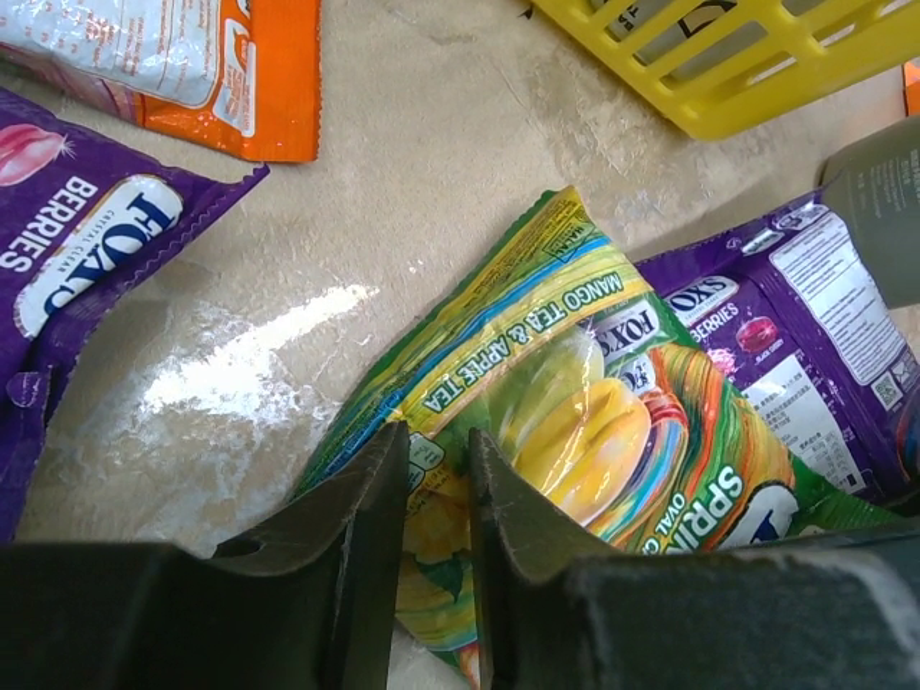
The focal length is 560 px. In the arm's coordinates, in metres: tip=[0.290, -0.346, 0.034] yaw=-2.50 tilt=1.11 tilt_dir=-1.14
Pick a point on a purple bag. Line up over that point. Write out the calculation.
Purple bag: at (94, 214)
Spot straight below the gripper: (438, 442)
Error right in the image: about -0.079 m
Error up in the image: about 0.041 m
Image right, in the arm's axes = (cos(yaw), sin(yaw)) = (cos(-2.50), sin(-2.50)) = (-0.801, -0.598)
Image up, in the arm's axes = (-sin(yaw), cos(yaw)) = (0.598, -0.801)
Move = error right * image right + error up * image up = -0.079 * (-0.801, -0.598) + 0.041 * (0.598, -0.801) = (0.088, 0.014) m
Goal = tip + move = (0.290, -0.346) + (0.088, 0.014) = (0.378, -0.332) m
Length of the move = sqrt(0.088^2 + 0.014^2) = 0.089 m
Lined up to begin with (within 0.02 m)? 0.089 >= 0.02, so no
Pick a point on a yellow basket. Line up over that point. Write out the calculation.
Yellow basket: at (752, 61)
Spot straight below the gripper: (438, 442)
Error right in the image: about 0.098 m
Error up in the image: about 0.126 m
Image right, in the arm's axes = (cos(yaw), sin(yaw)) = (cos(-2.50), sin(-2.50)) = (-0.801, -0.598)
Image up, in the arm's axes = (-sin(yaw), cos(yaw)) = (0.598, -0.801)
Move = error right * image right + error up * image up = 0.098 * (-0.801, -0.598) + 0.126 * (0.598, -0.801) = (-0.003, -0.160) m
Goal = tip + move = (0.290, -0.346) + (-0.003, -0.160) = (0.287, -0.506) m
Length of the move = sqrt((-0.003)^2 + (-0.160)^2) = 0.160 m
Lined up to begin with (within 0.02 m)? 0.160 >= 0.02, so no
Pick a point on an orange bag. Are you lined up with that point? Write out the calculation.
Orange bag: at (219, 75)
Spot straight below the gripper: (438, 442)
Error right in the image: about -0.062 m
Error up in the image: about 0.094 m
Image right, in the arm's axes = (cos(yaw), sin(yaw)) = (cos(-2.50), sin(-2.50)) = (-0.801, -0.598)
Image up, in the arm's axes = (-sin(yaw), cos(yaw)) = (0.598, -0.801)
Move = error right * image right + error up * image up = -0.062 * (-0.801, -0.598) + 0.094 * (0.598, -0.801) = (0.106, -0.038) m
Goal = tip + move = (0.290, -0.346) + (0.106, -0.038) = (0.396, -0.384) m
Length of the move = sqrt(0.106^2 + (-0.038)^2) = 0.113 m
Lined up (within 0.02 m)? 0.113 >= 0.02, so no
